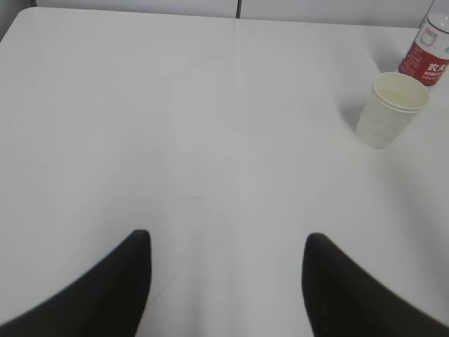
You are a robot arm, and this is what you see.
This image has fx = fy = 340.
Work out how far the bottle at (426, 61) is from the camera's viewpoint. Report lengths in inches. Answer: 19.7 in, roughly.
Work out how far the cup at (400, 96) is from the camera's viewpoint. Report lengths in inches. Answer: 17.1 in, roughly.
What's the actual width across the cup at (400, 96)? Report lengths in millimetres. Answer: Just about 58 mm.
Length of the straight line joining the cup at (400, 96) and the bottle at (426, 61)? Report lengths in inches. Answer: Straight line: 4.6 in.
